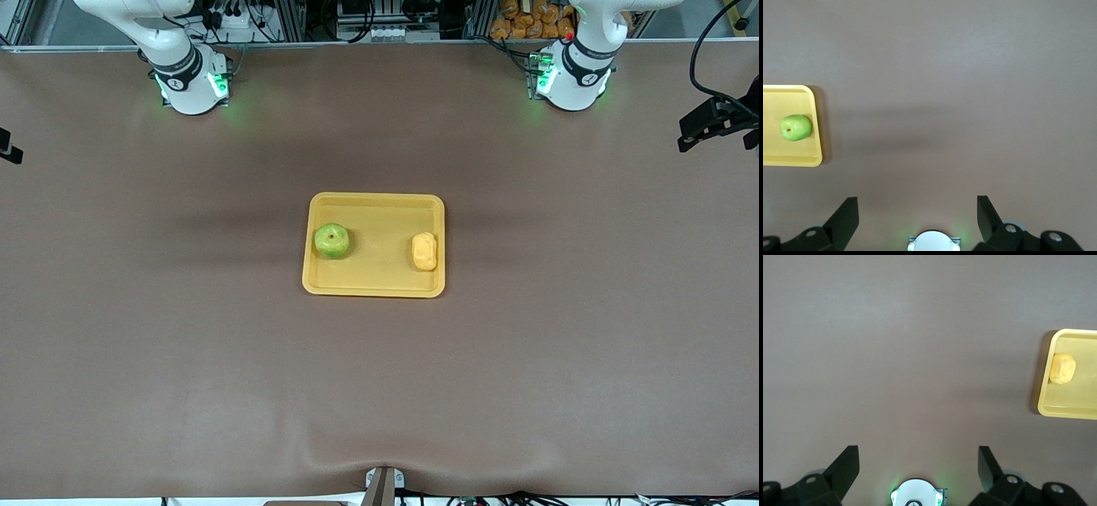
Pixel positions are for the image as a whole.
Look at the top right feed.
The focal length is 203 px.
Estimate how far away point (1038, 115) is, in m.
0.60
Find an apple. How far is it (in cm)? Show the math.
Position in the image: (795, 128)
Endpoints: (792, 114), (799, 139)
Size in pixels = √((799 - 792)² + (139 - 114)²) = 26 px
Physical size ≈ 7.8 cm
Distance = focal length × physical size / size in pixels = 203 × 7.8 / 26 = 60.9 cm
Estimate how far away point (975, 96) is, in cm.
59.7
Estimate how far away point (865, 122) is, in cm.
64.1
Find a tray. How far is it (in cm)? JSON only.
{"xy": [784, 154], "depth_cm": 68.9}
